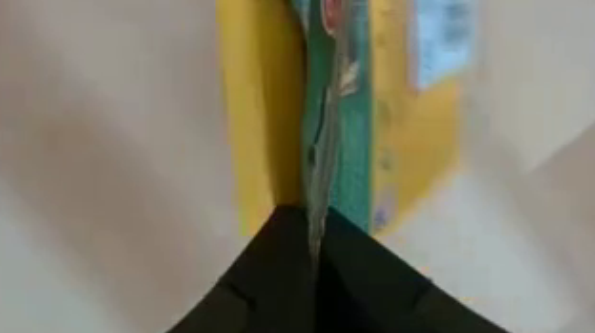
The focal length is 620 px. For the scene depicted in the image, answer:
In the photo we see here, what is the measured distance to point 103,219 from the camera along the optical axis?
18.6cm

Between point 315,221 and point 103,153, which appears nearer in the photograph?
point 315,221

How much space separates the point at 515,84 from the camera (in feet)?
0.654

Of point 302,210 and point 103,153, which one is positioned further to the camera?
point 103,153

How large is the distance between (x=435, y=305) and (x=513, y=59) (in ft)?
0.476

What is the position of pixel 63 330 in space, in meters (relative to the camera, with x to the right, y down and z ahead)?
(-0.073, 0.051, 0.191)

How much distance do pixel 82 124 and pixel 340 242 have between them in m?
0.115

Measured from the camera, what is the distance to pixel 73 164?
0.180 m

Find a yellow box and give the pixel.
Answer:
(391, 122)

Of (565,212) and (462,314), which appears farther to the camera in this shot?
(565,212)

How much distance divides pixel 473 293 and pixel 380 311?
0.154 m

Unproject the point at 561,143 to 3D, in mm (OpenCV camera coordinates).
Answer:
(84, -8, 207)

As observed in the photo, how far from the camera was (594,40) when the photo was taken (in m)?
0.201

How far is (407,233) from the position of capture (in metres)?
0.204

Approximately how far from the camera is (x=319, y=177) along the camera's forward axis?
0.332ft

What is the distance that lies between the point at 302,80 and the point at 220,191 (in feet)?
0.301

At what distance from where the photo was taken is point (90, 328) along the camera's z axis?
0.193 meters

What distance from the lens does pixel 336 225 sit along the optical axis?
0.096 m
